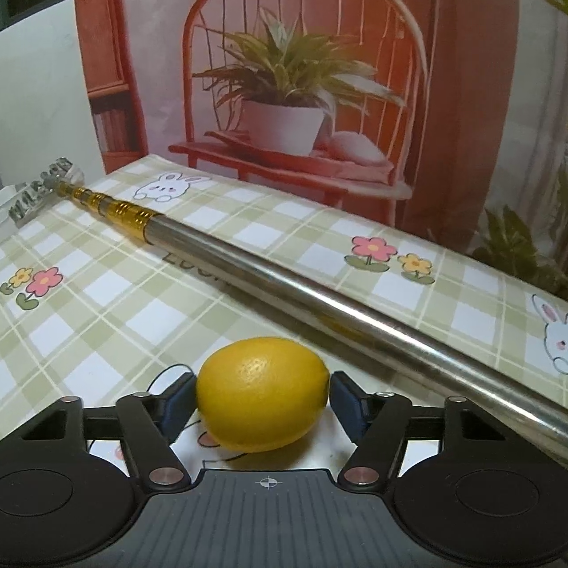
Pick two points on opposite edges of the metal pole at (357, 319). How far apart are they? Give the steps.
Real size: about 2.6 cm
Opposite edges: (345, 344), (365, 305)
Size in the image = sqrt((365 - 345)^2 + (344 - 305)^2) = 44 px
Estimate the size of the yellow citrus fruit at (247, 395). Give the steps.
Real size: about 5.4 cm
Opposite edges: (197, 402), (328, 385)
Size in the image = sqrt((328 - 197)^2 + (402 - 385)^2) = 132 px
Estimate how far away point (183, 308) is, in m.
0.233
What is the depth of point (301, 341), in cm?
20.9
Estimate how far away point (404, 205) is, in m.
0.466
